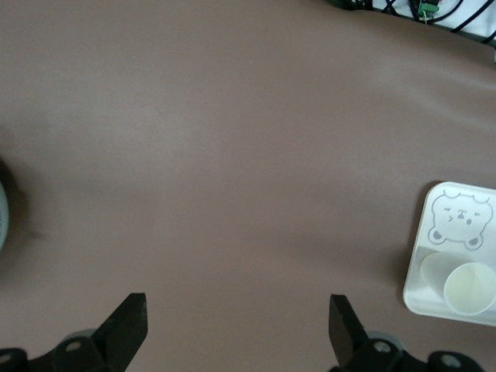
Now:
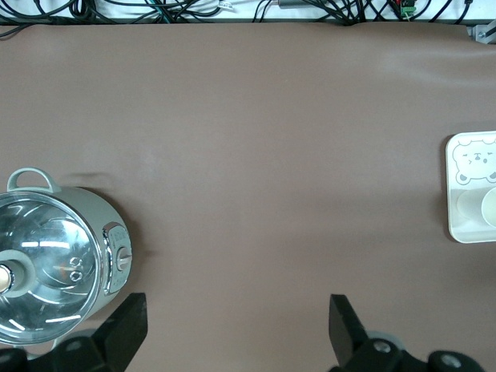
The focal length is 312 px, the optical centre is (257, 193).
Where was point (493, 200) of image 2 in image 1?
[464, 275]
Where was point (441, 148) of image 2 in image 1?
[420, 194]
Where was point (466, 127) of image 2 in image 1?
[459, 175]
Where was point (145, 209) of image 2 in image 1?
[39, 181]
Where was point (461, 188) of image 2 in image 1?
[431, 248]
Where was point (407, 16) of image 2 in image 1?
[425, 17]
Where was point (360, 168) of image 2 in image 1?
[317, 194]
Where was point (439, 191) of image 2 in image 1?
[404, 244]
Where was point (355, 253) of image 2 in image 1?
[285, 294]
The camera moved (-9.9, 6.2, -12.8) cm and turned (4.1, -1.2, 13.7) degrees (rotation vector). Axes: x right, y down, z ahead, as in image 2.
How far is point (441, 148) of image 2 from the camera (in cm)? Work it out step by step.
In image 1: (420, 194)
Lens distortion: small
With the camera's turn undone = (420, 194) rotated by (-4.1, 1.2, -13.7) degrees = (426, 176)
Shift in y = 176 − 148 = 28 px
Pixels from centre = 176 − 193 = -17 px
Depth = (focal length × move down − pixels from centre × move ahead) / shift = (312 × 6.2 − (-17) × (-12.8)) / 28 = (1934.4 − 217.6) / 28 = 1716.8 / 28 = 61.3 cm
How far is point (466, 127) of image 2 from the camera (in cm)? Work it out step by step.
In image 1: (459, 175)
Lens distortion: small
With the camera's turn undone = (459, 175) rotated by (-4.1, 1.2, -13.7) degrees = (459, 149)
Shift in y = 149 − 127 = 22 px
Pixels from centre = 149 − 193 = -44 px
Depth = (focal length × move down − pixels from centre × move ahead) / shift = (312 × 6.2 − (-44) × (-12.8)) / 22 = (1934.4 − 563.2) / 22 = 1371.2 / 22 = 62.3 cm
